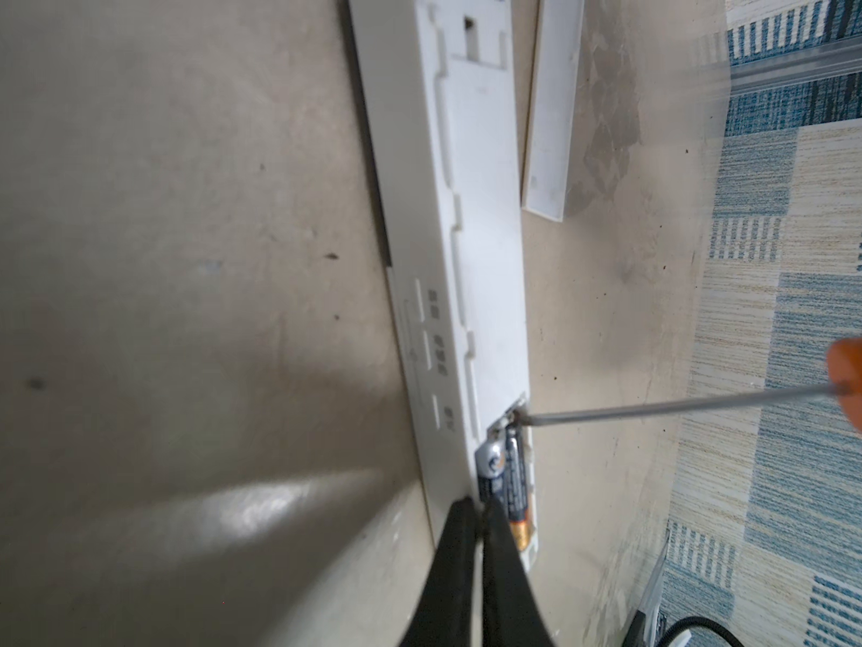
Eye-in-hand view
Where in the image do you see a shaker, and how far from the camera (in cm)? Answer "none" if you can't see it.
none
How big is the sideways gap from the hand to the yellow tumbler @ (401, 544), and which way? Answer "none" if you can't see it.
none
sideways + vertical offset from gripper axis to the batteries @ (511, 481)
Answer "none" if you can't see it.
right 1.0 centimetres; up 0.7 centimetres
